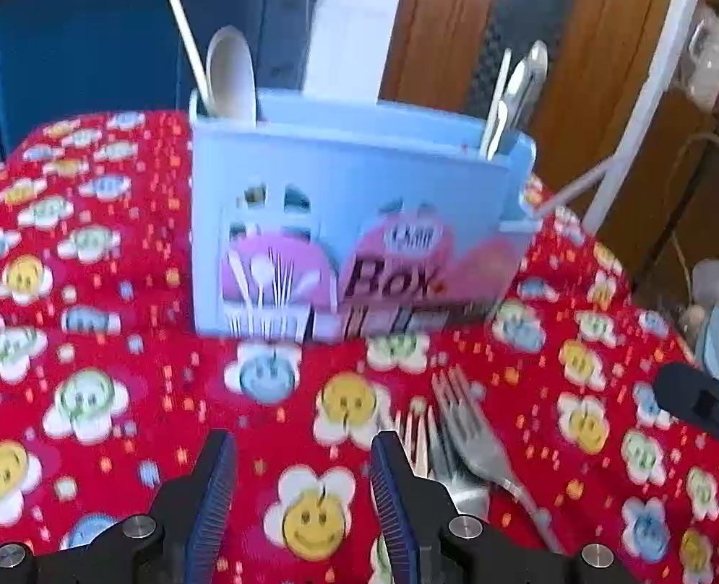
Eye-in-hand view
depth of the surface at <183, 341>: 21 cm
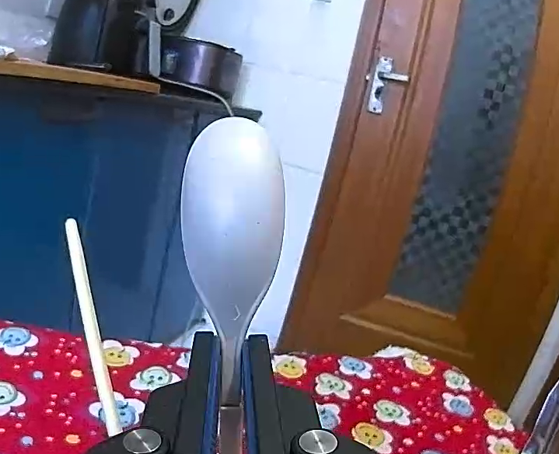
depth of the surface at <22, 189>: 68 cm
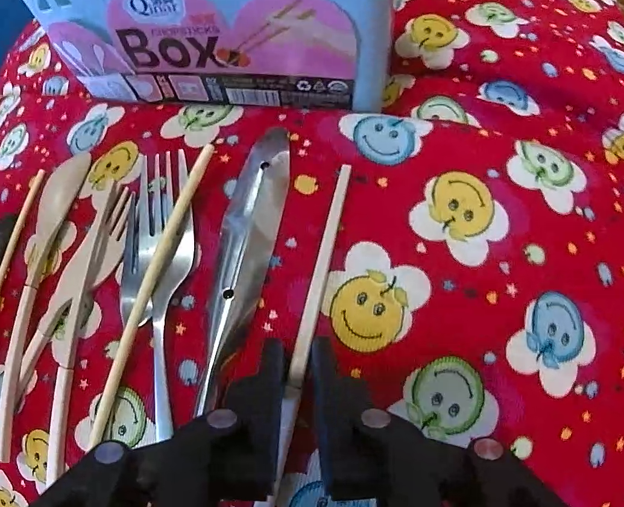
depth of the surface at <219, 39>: 13 cm
